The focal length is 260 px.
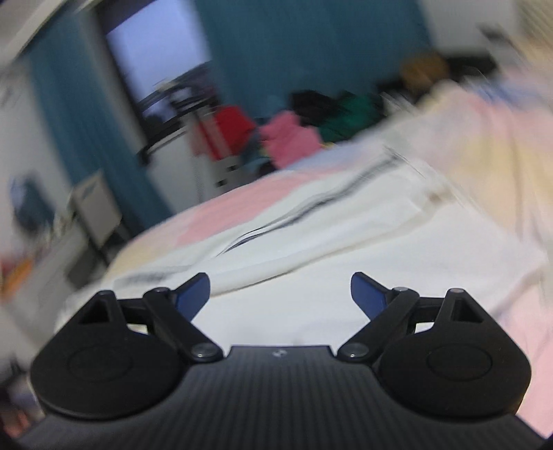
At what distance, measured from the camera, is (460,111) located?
0.551 m

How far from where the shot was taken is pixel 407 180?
1.404 feet

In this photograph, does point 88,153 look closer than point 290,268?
No

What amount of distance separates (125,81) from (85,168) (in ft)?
2.488

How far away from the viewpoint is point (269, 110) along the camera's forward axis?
5.071 feet

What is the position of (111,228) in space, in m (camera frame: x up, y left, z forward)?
(-0.050, 1.041, 1.304)

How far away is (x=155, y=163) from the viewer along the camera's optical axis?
175.7cm

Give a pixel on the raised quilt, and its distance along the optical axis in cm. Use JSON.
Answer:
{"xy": [484, 145], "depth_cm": 41.5}

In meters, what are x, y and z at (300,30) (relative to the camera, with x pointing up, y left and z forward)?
(1.191, -0.111, 1.291)

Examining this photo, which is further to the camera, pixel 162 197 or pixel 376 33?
pixel 162 197

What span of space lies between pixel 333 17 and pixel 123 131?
163.6 cm

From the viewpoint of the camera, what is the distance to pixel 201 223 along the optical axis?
65.7cm

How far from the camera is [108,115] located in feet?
4.662

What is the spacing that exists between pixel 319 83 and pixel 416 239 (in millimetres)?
1459

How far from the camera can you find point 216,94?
147.3 cm

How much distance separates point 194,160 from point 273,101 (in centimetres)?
70.8

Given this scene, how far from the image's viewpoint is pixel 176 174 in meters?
1.810

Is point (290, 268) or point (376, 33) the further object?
point (376, 33)
